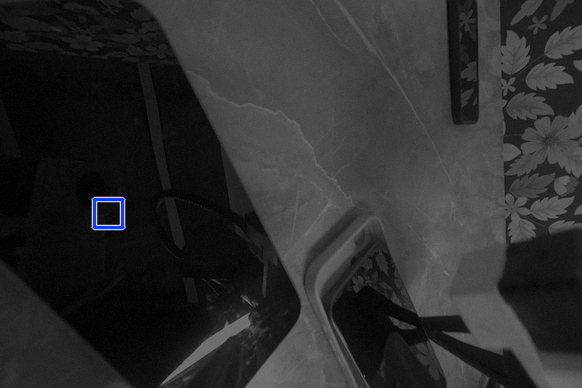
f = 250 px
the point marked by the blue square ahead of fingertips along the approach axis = 1.0 cm.
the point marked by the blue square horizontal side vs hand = Left.
